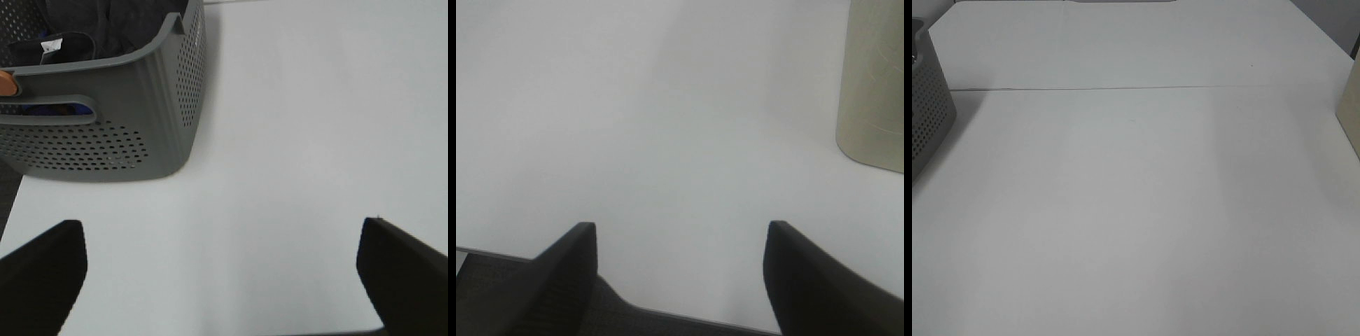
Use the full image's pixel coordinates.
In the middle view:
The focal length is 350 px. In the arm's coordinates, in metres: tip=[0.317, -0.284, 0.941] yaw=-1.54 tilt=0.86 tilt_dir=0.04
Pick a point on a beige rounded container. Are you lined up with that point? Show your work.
Beige rounded container: at (875, 84)
Going straight down, the gripper lands at: (678, 308)
Offset right in the picture: about 0.170 m
Offset up in the picture: about 0.168 m
Picture right, in the arm's axes = (cos(yaw), sin(yaw)) = (cos(-1.54), sin(-1.54)) = (0.031, -1.000)
Picture up, in the arm's axes = (-sin(yaw), cos(yaw)) = (1.000, 0.031)
Move = offset right * picture right + offset up * picture up = 0.170 * (0.031, -1.000) + 0.168 * (1.000, 0.031) = (0.173, -0.165) m
New position = tip + move = (0.317, -0.284) + (0.173, -0.165) = (0.490, -0.449) m
Distance to move = sqrt(0.173^2 + (-0.165)^2) = 0.239 m
Lined up (within 0.02 m)? 0.239 >= 0.02, so no
